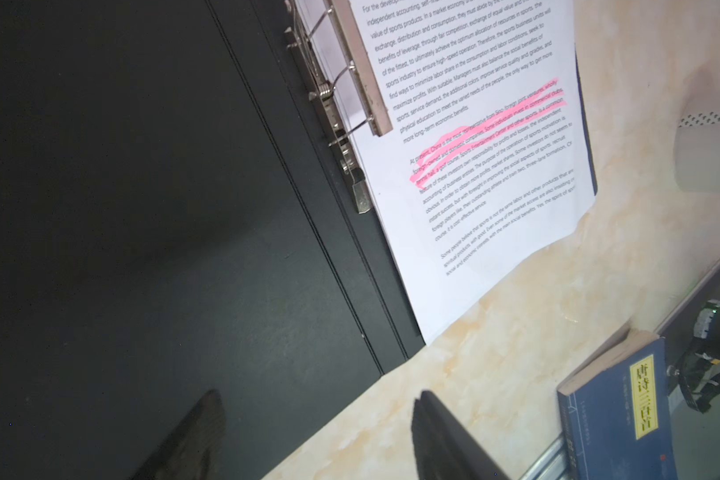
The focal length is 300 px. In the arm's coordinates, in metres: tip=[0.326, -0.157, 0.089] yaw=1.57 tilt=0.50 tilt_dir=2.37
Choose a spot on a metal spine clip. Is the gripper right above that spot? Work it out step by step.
Metal spine clip: pixel (321, 86)
Where the gripper would land: (264, 317)
Error right in the image ~ 0.030 m
Error up in the image ~ 0.117 m
Image right, in the arm's axes = (cos(yaw), sin(yaw)) = (cos(1.57), sin(1.57)) = (0.001, 1.000)
Image up, in the arm's axes = (-sin(yaw), cos(yaw)) = (-1.000, 0.001)
Move = error right * image right + error up * image up = 0.030 * (0.001, 1.000) + 0.117 * (-1.000, 0.001) = (-0.117, 0.030) m
Goal = tip + move = (0.326, -0.157) + (-0.117, 0.030) = (0.209, -0.127) m
Length of the move = sqrt((-0.117)**2 + 0.030**2) = 0.121 m
Lined up (within 0.02 m)? 0.121 >= 0.02, so no
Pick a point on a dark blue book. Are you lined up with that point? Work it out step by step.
Dark blue book: pixel (613, 397)
Where the gripper would land: (264, 317)
Error right in the image ~ 0.348 m
Error up in the image ~ -0.124 m
Image right, in the arm's axes = (cos(yaw), sin(yaw)) = (cos(1.57), sin(1.57)) = (0.001, 1.000)
Image up, in the arm's axes = (-sin(yaw), cos(yaw)) = (-1.000, 0.001)
Move = error right * image right + error up * image up = 0.348 * (0.001, 1.000) + (-0.124) * (-1.000, 0.001) = (0.124, 0.348) m
Goal = tip + move = (0.326, -0.157) + (0.124, 0.348) = (0.450, 0.191) m
Length of the move = sqrt(0.124**2 + 0.348**2) = 0.369 m
Lined up (within 0.02 m)? 0.369 >= 0.02, so no
